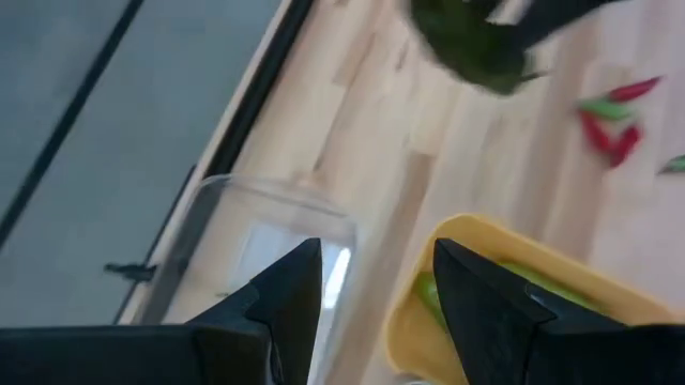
The arm's lateral step to align the jaws with the yellow tray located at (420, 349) is 6.0 centimetres to the right.
Aiming the tool tip at the small green chilli located at (612, 111) without moving forward requires 28.4 centimetres to the right and 1.4 centimetres up.
Measured from the camera, the small green chilli located at (612, 111) is 38.0 centimetres away.
The fingertips would draw level with the yellow tray after a forward move of 16.5 centimetres.
